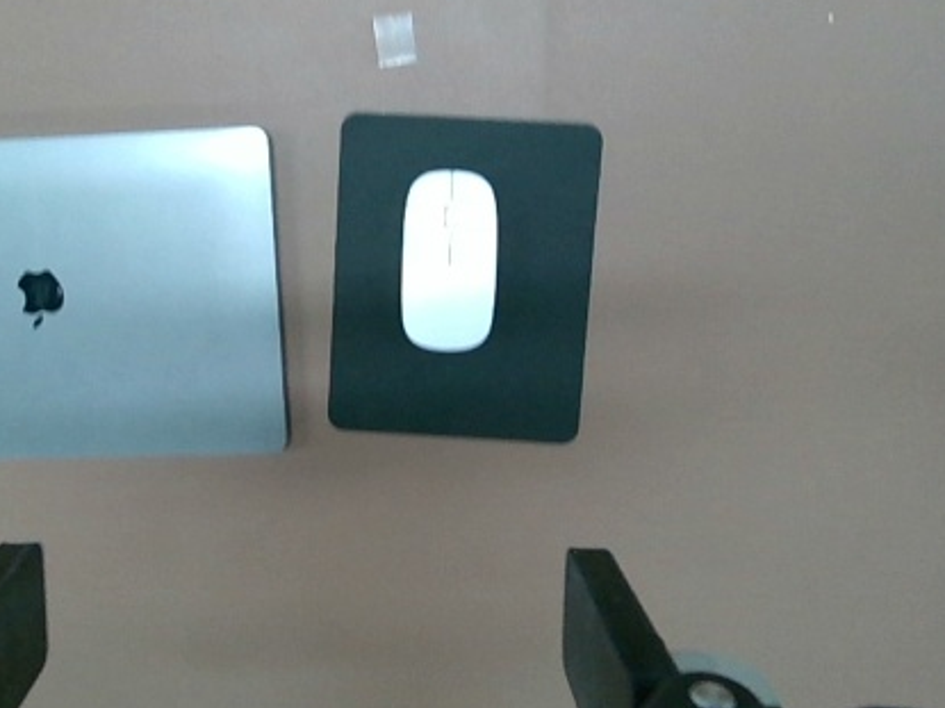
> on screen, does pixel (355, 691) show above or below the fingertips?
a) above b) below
b) below
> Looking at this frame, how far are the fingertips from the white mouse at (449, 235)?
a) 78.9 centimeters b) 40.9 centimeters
b) 40.9 centimeters
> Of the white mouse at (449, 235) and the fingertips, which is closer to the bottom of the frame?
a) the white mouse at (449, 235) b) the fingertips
b) the fingertips
